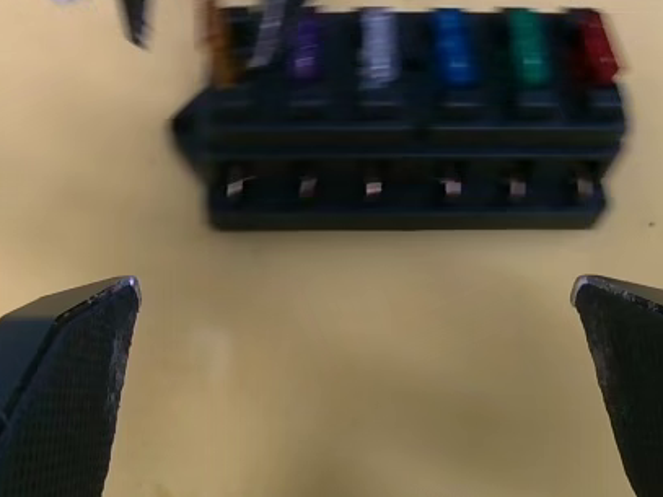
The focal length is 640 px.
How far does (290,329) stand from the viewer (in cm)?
14.8

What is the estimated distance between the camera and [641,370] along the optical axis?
0.283 feet

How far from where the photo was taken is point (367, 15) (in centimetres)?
14.7

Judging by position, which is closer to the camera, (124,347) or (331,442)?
(124,347)

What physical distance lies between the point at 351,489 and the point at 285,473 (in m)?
0.01

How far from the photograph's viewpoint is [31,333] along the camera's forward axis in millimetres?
71

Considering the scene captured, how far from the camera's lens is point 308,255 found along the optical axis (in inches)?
6.27

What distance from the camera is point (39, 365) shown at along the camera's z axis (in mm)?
66

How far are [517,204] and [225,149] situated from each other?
0.224ft

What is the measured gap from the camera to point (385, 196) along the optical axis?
0.15 meters

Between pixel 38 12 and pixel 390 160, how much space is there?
0.12 m

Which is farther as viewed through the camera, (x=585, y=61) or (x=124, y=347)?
(x=585, y=61)

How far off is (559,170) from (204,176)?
3.24 inches

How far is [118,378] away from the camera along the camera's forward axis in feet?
0.30

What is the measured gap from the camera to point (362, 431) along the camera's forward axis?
135 mm

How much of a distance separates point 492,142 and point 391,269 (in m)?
0.04

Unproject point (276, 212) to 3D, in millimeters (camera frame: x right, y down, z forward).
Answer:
(-13, -8, 147)

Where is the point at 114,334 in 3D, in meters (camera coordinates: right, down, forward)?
(-0.031, 0.012, 0.091)

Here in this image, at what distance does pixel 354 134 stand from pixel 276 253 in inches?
1.47

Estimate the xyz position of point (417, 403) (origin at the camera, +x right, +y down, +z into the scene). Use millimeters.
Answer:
(18, 33, 137)
